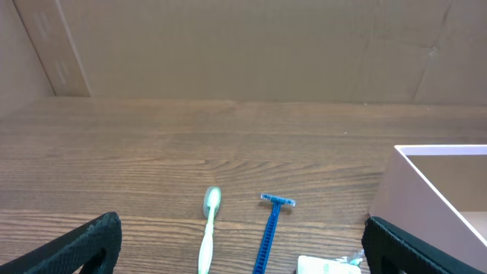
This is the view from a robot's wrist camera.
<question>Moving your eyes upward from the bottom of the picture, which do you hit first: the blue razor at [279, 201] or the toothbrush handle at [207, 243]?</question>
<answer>the toothbrush handle</answer>
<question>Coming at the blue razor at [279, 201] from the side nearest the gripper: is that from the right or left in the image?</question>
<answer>left</answer>
